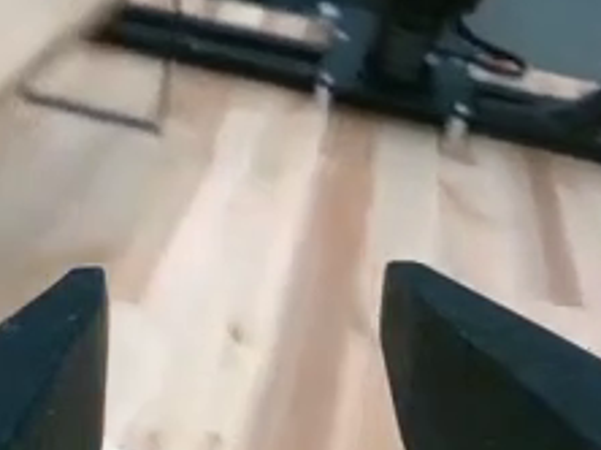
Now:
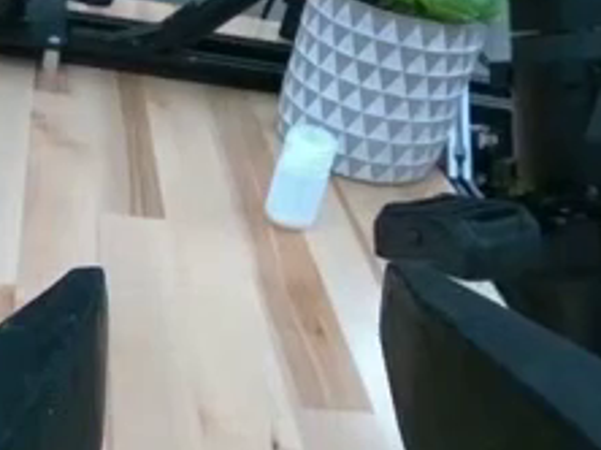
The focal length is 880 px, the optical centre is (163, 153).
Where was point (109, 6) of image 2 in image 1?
[519, 78]
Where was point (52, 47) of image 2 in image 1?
[458, 115]
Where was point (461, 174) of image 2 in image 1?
out of view
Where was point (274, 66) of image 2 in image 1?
out of view
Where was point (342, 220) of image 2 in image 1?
out of view
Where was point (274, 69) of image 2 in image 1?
out of view
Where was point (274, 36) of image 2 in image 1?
out of view
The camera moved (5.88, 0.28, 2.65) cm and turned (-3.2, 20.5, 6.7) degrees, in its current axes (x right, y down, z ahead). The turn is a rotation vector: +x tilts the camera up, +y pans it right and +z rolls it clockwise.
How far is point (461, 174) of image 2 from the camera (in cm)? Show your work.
Match in image 1: out of view, so can't triangulate
Estimated depth: about 68.8 cm
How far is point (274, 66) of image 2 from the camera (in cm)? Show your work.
Match in image 1: out of view, so can't triangulate
Estimated depth: about 76.6 cm
